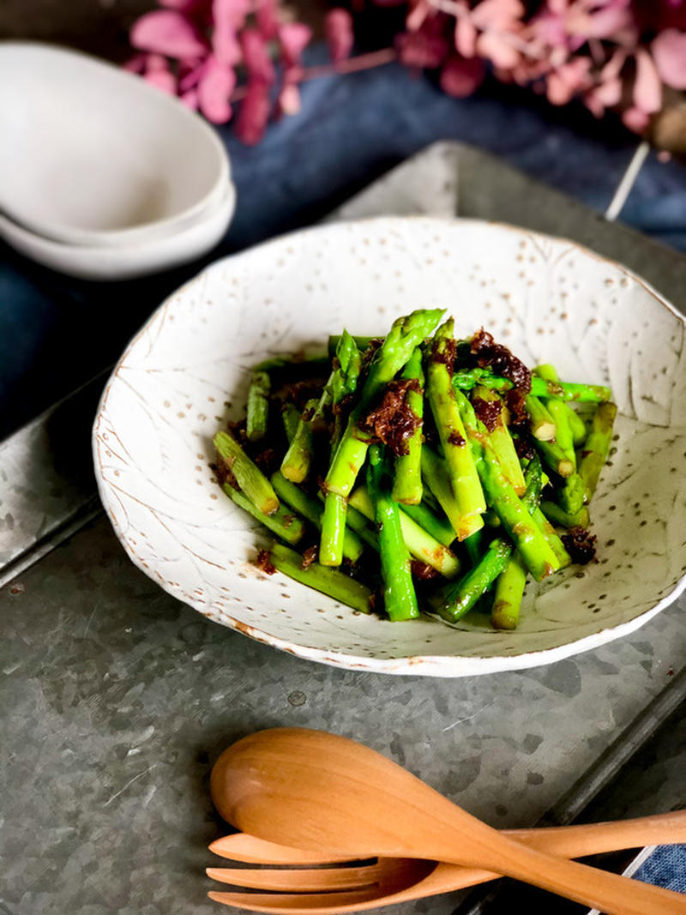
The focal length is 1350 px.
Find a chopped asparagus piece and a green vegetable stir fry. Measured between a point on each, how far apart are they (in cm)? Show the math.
Chopped asparagus piece: at (391, 545), depth ≈ 45.9 cm
Green vegetable stir fry: at (420, 472), depth ≈ 47.1 cm
Offset across the image ≈ 2.7 cm
Depth offset = 47.1 - 45.9 = 1.2 cm
Total distance = √(offset across the image² + depth offset²) = √(2.7² + 1.2²) = 3.0 cm
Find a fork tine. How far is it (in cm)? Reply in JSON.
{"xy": [297, 877], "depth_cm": 41.8}
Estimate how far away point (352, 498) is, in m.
0.47
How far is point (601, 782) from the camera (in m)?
0.45
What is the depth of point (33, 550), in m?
0.50
